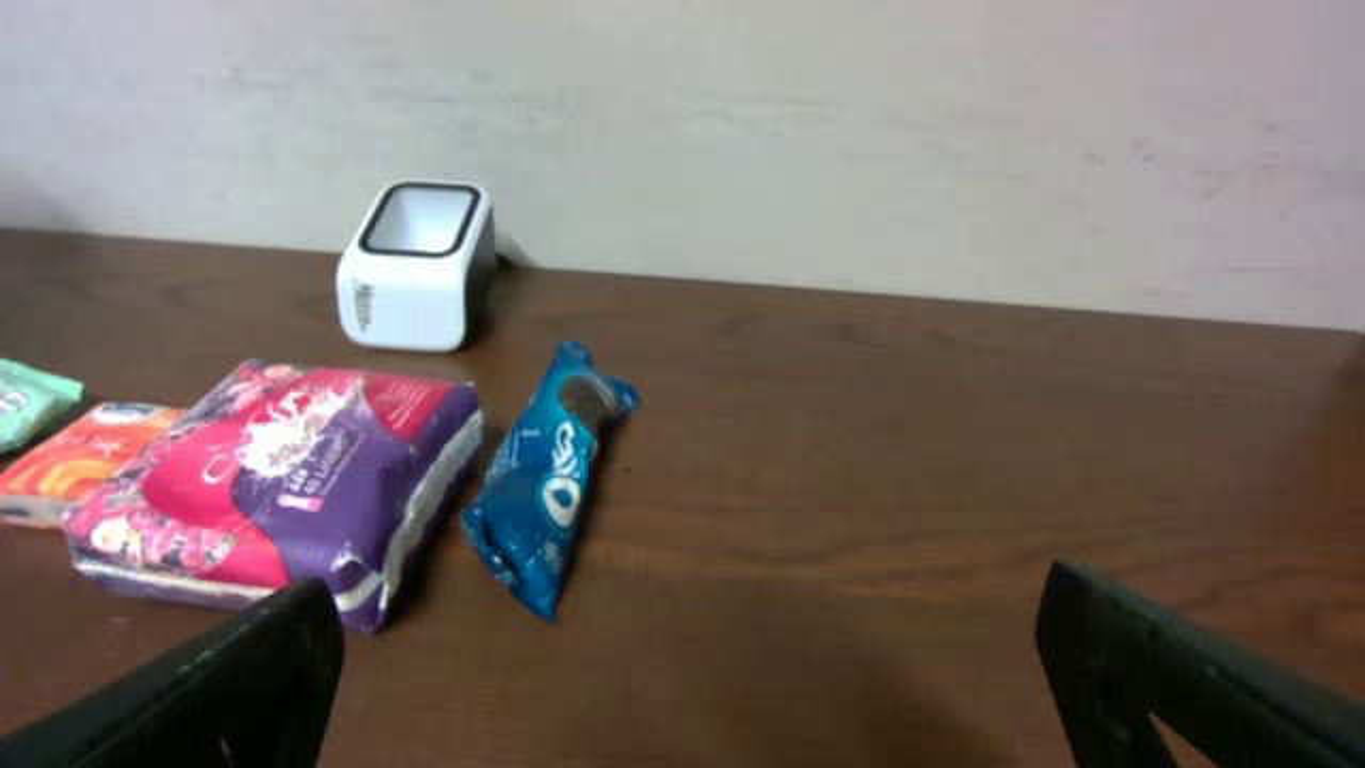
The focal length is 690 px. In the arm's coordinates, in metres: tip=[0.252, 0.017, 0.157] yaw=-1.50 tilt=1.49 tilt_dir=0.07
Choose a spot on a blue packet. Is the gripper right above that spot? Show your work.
Blue packet: at (519, 521)
Going straight down, the gripper lands: below the picture
Gap right in the picture ≈ -0.065 m
Gap up in the picture ≈ 0.164 m
Picture right, in the arm's axes = (cos(yaw), sin(yaw)) = (cos(-1.50), sin(-1.50)) = (0.071, -0.997)
Picture up, in the arm's axes = (-sin(yaw), cos(yaw)) = (0.997, 0.071)
Move = gap right × picture right + gap up × picture up = -0.065 × (0.071, -0.997) + 0.164 × (0.997, 0.071) = (0.159, 0.076) m
Target = tip + move = (0.252, 0.017) + (0.159, 0.076) = (0.411, 0.093) m
Distance to move = √(0.159² + 0.076²) = 0.176 m
Lined up (within 0.02 m)? 0.176 ≥ 0.02, so no
